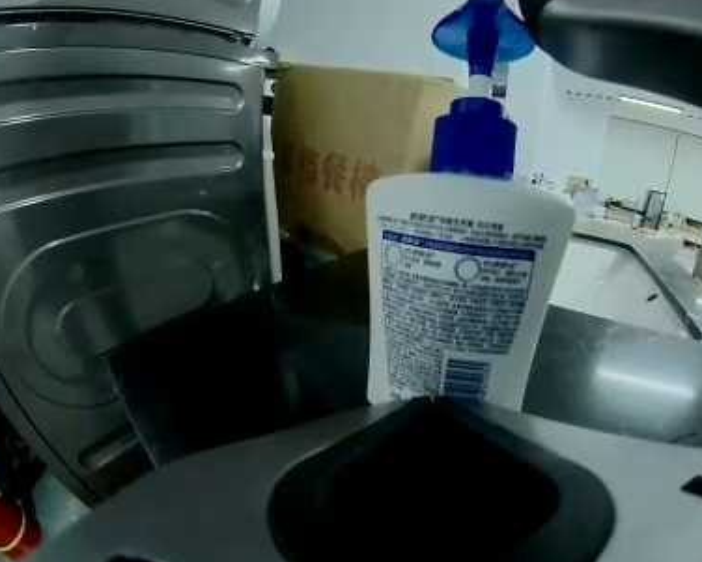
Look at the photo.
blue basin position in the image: Not visible
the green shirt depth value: Not visible
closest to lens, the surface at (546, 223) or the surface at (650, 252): The surface at (546, 223)
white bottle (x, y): (452, 292)
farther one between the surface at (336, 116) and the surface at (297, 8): The surface at (297, 8)
